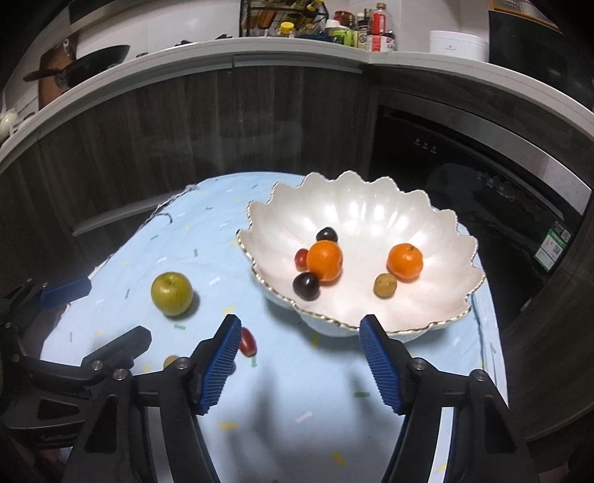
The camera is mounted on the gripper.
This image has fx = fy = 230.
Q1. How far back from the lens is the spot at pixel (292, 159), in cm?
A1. 61.3 cm

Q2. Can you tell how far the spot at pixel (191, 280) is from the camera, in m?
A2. 0.260 m

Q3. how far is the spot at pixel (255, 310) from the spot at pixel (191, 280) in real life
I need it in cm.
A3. 9.5 cm

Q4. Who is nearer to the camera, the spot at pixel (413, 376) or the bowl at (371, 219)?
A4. The spot at pixel (413, 376)

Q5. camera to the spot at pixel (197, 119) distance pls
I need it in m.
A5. 0.440 m

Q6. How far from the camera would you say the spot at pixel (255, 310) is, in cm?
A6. 23.5 cm

